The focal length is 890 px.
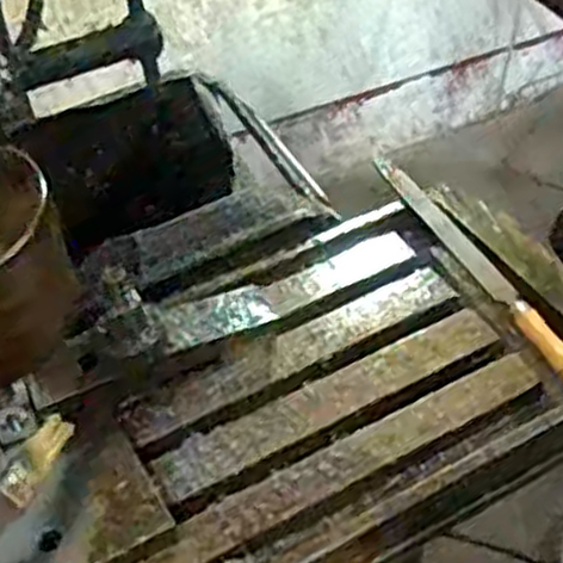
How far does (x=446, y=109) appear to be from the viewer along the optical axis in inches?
85.63

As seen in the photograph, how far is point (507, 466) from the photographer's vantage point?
1.926 feet

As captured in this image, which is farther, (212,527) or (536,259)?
(536,259)

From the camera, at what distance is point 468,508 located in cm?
58.0

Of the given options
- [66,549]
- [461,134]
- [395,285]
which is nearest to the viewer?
[66,549]

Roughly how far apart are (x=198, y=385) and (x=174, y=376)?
0.67 inches

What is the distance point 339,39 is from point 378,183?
0.371 meters

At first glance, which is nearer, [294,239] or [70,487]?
[70,487]

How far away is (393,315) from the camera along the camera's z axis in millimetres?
638

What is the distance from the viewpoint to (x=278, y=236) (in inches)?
27.10

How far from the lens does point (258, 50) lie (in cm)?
186.7

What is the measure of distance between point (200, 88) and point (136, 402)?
1.133ft

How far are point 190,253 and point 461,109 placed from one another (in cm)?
165.6

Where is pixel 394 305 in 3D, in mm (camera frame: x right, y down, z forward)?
(82, 18, 646)

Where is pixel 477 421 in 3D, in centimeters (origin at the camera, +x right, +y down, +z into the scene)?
(12.7, 9.1, 56.9)

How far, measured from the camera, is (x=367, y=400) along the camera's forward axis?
579 millimetres

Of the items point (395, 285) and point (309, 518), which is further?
point (395, 285)

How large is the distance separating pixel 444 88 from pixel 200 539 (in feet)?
5.839

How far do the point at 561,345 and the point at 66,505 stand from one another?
32.8 centimetres

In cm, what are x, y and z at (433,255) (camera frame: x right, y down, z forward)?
(12.1, -2.0, 70.7)

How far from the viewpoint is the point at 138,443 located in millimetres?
565

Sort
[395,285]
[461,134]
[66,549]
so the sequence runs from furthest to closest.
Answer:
[461,134] > [395,285] > [66,549]

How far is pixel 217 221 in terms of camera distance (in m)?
0.675
